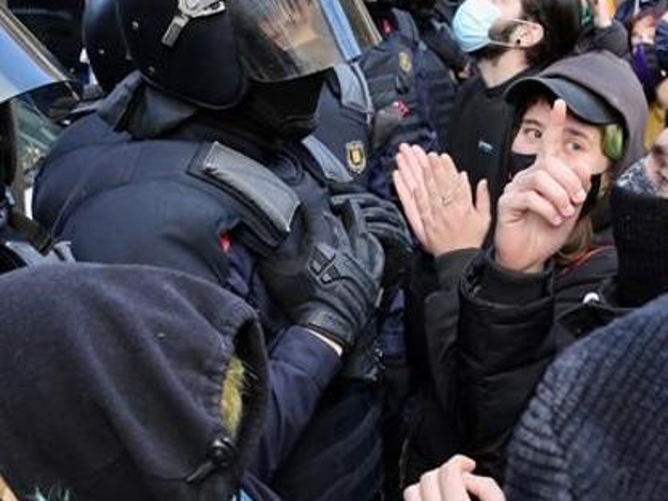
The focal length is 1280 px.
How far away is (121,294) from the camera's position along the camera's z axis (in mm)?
1342

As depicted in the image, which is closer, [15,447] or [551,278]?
[15,447]

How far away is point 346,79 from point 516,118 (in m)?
0.92

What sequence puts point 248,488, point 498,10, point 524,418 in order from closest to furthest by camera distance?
point 524,418, point 248,488, point 498,10

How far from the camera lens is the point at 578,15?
16.5 feet

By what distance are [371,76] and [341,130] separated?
1377 mm

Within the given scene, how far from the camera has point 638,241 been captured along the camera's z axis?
196cm

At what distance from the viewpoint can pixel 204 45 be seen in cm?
274

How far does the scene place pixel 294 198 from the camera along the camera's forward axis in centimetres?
267

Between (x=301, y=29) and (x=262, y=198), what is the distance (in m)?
0.48

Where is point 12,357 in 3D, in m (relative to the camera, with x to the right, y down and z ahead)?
(-0.33, 0.11, 1.32)

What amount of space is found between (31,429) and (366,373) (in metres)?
1.61

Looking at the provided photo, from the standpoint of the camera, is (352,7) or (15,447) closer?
(15,447)

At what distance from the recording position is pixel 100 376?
1.29 m

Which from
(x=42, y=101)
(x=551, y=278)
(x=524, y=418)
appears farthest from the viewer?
(x=42, y=101)

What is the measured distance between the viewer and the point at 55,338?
1309 mm

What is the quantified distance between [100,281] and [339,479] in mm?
1559

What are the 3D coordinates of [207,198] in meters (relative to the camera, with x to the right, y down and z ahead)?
(-0.25, -0.10, 2.50)

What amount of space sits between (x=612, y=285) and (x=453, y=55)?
5256mm

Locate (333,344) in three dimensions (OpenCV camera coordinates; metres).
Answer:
(0.00, 0.19, 2.55)

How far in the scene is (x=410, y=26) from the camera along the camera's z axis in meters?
6.69

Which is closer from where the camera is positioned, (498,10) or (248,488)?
(248,488)

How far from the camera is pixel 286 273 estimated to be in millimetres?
2610
